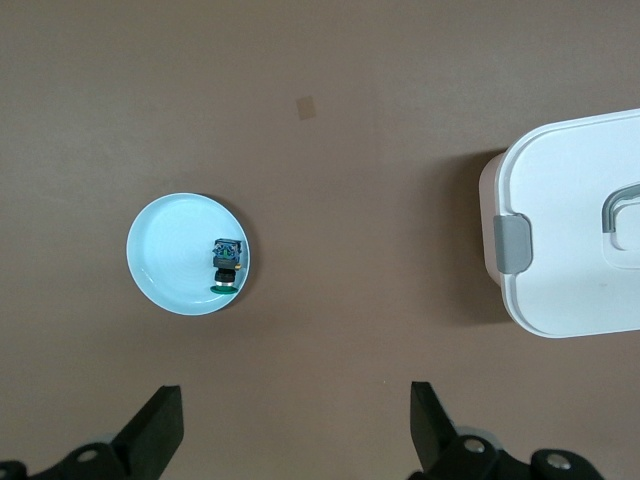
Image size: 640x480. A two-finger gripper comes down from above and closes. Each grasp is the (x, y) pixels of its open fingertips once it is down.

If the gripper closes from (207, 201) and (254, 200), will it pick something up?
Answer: No

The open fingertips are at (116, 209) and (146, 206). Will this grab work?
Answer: No

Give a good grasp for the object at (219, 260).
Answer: [[206, 281], [224, 312]]

